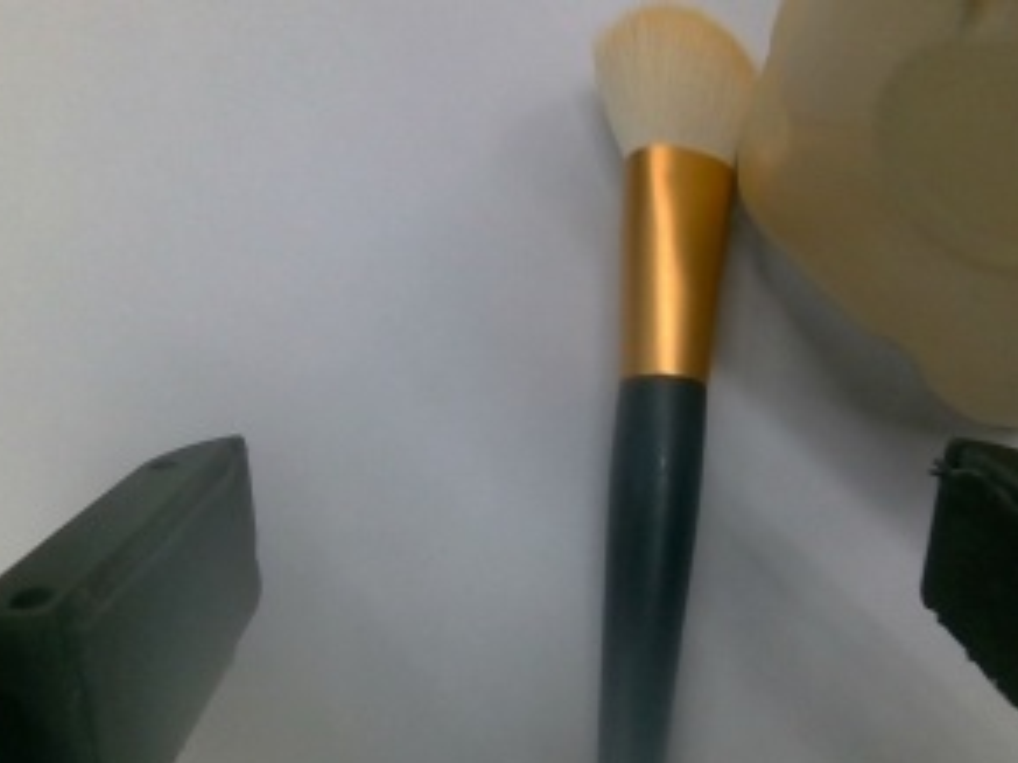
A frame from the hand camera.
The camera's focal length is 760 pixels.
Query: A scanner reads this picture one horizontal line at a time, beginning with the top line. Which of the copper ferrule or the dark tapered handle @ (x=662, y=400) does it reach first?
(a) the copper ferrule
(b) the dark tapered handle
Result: a
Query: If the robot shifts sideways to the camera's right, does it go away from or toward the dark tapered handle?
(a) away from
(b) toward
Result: b
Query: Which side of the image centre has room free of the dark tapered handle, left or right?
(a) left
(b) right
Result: a
